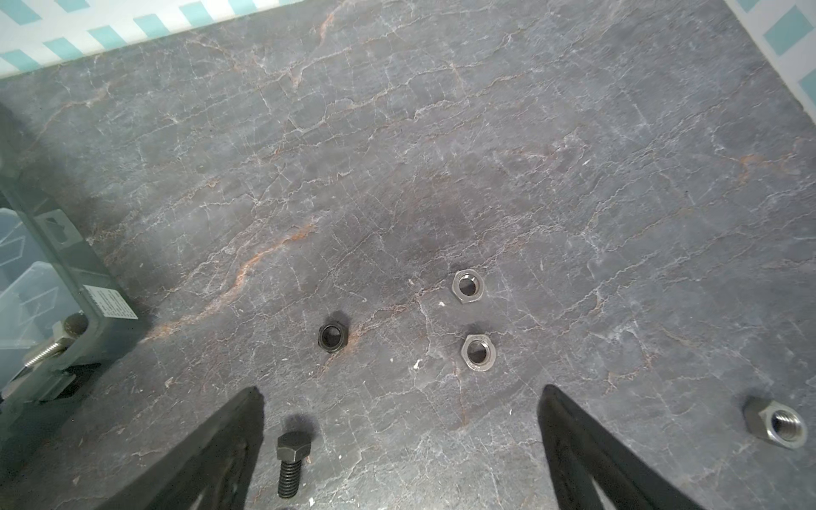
### Which side edge of the image does the hex nut at 477,349 manage to be nearer to than the black screw at 296,441, right or left? Return JSON.
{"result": "right"}

### Counting sideways only, which of the hex nut at 477,349 or the black screw at 296,441 sits farther from the right side of the frame? Return JSON.
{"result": "the black screw"}

### Suppose the gripper picks items starting from the bottom of the frame and working up. Which of the black screw at 296,441 or the hex nut at 477,349 does it pick second? Return JSON.
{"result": "the hex nut"}

